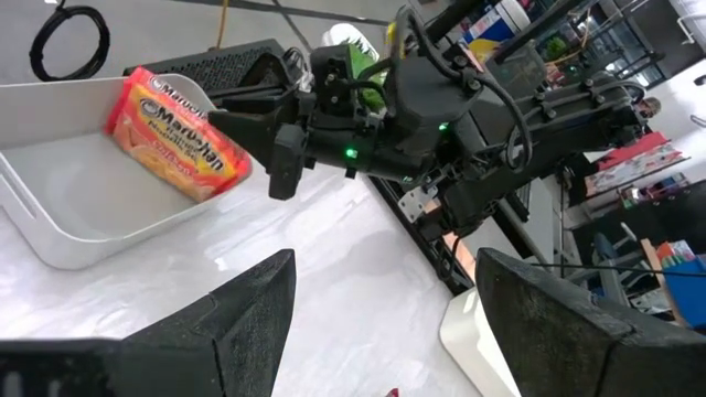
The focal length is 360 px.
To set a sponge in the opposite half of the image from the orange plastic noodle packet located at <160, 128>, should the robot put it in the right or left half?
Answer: right
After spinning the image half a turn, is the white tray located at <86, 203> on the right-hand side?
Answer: yes
